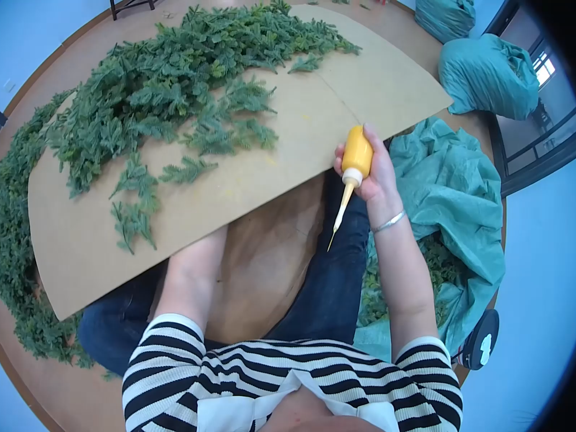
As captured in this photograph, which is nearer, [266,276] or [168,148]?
[168,148]

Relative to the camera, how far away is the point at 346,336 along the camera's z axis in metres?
0.439

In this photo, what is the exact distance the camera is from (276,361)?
244 millimetres

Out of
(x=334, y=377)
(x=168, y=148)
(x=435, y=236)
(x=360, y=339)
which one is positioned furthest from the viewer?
(x=435, y=236)

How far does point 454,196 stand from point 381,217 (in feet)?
1.250

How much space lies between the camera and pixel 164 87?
0.270 meters

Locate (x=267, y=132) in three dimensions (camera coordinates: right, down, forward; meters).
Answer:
(-0.031, -0.134, 0.337)

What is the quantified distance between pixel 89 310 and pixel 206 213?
12.12 inches

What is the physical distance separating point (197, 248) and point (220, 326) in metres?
0.319

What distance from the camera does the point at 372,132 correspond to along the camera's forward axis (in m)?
0.310

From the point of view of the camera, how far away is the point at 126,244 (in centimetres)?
28.0

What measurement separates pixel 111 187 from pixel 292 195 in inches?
18.44

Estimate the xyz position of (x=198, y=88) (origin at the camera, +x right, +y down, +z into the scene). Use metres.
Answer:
(-0.147, -0.224, 0.313)

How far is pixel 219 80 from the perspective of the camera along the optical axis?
0.352 m

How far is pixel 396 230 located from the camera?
0.302m

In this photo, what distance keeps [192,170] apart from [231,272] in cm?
33.4

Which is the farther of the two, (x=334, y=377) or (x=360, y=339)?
(x=360, y=339)

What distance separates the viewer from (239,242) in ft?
1.907

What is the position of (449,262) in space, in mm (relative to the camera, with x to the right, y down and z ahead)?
(547, 147, 580)

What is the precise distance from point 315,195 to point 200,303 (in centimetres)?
47.0

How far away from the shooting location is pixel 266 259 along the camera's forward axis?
1.911ft

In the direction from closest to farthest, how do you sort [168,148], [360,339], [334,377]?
1. [334,377]
2. [168,148]
3. [360,339]
